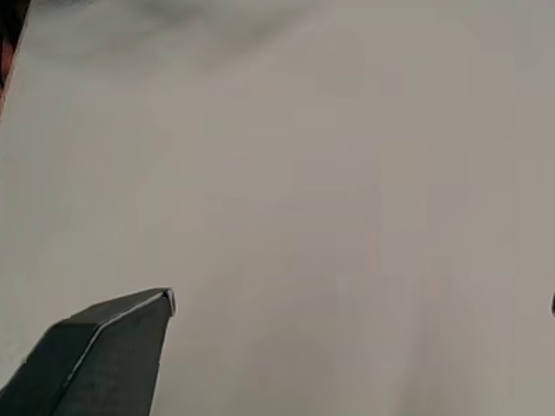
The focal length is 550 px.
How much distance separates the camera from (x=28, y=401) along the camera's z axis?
62 millimetres

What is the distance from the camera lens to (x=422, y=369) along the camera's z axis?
171 millimetres

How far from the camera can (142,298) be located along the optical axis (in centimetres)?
9.4

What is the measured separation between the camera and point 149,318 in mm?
94

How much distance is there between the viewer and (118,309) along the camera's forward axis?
83 mm

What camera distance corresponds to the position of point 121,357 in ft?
0.261

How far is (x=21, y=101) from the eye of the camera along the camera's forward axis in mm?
316

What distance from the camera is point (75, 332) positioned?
0.073 m

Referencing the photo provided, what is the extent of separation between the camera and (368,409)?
0.532 ft
